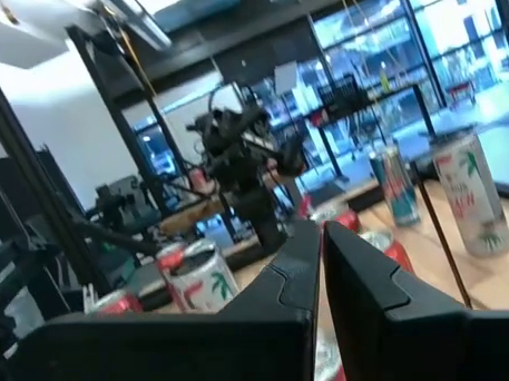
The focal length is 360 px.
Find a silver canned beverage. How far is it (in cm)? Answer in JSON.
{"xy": [202, 281], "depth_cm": 37.3}
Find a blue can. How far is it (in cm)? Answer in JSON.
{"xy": [385, 158], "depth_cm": 60.0}
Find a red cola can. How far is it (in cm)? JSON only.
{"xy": [335, 212], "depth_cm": 45.5}
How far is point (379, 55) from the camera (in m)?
4.383
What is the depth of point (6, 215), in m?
3.168
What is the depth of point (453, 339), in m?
0.038
